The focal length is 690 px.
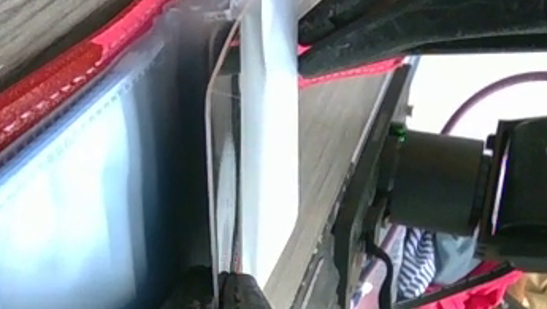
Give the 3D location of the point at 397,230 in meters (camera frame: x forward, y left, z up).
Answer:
(0.471, -0.083, -0.052)

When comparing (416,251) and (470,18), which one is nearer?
(470,18)

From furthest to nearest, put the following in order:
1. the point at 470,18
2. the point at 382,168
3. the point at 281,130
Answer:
the point at 382,168
the point at 281,130
the point at 470,18

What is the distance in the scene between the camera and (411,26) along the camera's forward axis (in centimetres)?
15.6

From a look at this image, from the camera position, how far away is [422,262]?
0.560 metres

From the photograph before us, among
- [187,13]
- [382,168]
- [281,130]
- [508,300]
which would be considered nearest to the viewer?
[187,13]

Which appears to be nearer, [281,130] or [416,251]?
[281,130]

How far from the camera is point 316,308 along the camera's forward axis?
0.343m

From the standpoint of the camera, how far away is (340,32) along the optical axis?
17.4 cm

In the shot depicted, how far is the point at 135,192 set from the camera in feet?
0.368

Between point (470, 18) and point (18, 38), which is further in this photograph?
point (470, 18)

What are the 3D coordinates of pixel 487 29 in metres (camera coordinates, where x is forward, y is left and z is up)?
(0.142, -0.042, 0.025)

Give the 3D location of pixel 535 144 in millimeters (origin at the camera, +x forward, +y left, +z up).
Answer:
(405, -150, 5)

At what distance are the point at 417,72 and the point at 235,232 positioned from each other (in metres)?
0.421

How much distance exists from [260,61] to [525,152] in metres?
0.293

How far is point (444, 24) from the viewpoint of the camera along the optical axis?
5.88 inches

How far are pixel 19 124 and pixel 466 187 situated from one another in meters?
0.361

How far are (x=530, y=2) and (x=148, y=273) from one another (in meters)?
0.086

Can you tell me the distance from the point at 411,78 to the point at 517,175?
0.449 ft

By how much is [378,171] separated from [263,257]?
0.253 meters

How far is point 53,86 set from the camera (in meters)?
0.092

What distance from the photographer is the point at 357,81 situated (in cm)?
36.7

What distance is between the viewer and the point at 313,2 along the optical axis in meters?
0.242
